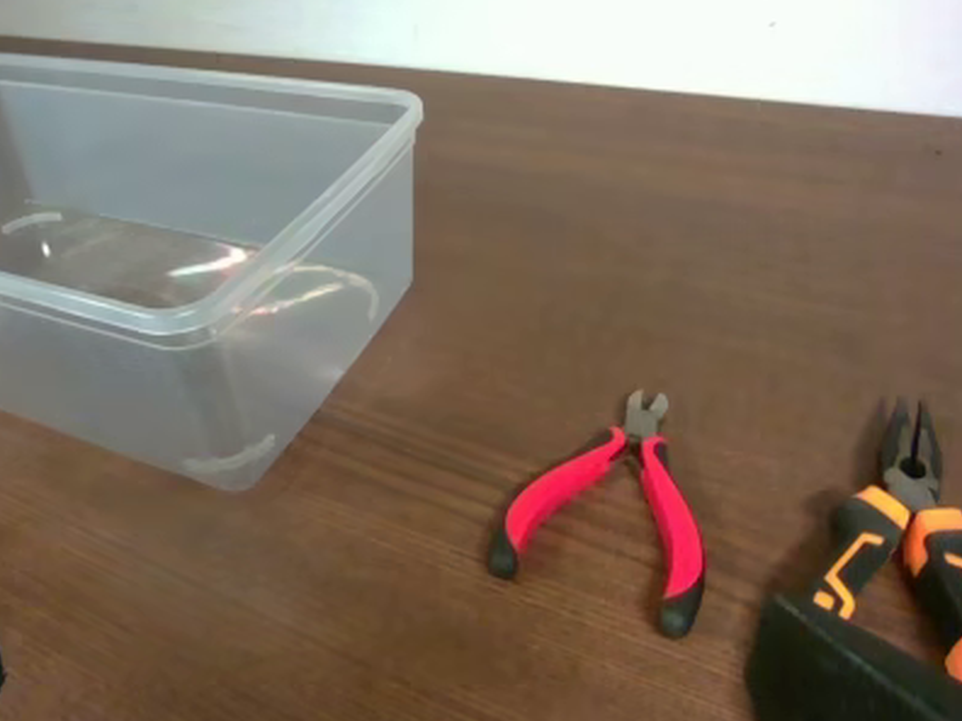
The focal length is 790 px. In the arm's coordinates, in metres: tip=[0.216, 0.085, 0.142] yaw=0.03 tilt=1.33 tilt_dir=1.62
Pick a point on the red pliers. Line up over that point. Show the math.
Red pliers: pixel (632, 440)
Spot straight below the gripper: below the image
Error right in the image ~ 0.092 m
Error up in the image ~ 0.166 m
Image right, in the arm's axes = (cos(yaw), sin(yaw)) = (cos(0.03), sin(0.03)) = (1.000, 0.030)
Image up, in the arm's axes = (-sin(yaw), cos(yaw)) = (-0.030, 1.000)
Move = error right * image right + error up * image up = 0.092 * (1.000, 0.030) + 0.166 * (-0.030, 1.000) = (0.087, 0.169) m
New position = tip + move = (0.216, 0.085) + (0.087, 0.169) = (0.303, 0.254) m
Distance to move = sqrt(0.087**2 + 0.169**2) = 0.190 m
Lined up before moving (within 0.02 m)? 0.190 >= 0.02, so no
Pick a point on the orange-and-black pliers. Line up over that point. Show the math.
Orange-and-black pliers: pixel (897, 511)
Spot straight below the gripper: below the image
Error right in the image ~ 0.164 m
Error up in the image ~ 0.115 m
Image right, in the arm's axes = (cos(yaw), sin(yaw)) = (cos(0.03), sin(0.03)) = (1.000, 0.030)
Image up, in the arm's axes = (-sin(yaw), cos(yaw)) = (-0.030, 1.000)
Move = error right * image right + error up * image up = 0.164 * (1.000, 0.030) + 0.115 * (-0.030, 1.000) = (0.161, 0.120) m
New position = tip + move = (0.216, 0.085) + (0.161, 0.120) = (0.377, 0.205) m
Distance to move = sqrt(0.161**2 + 0.120**2) = 0.201 m
Lined up before moving (within 0.02 m)? 0.201 >= 0.02, so no
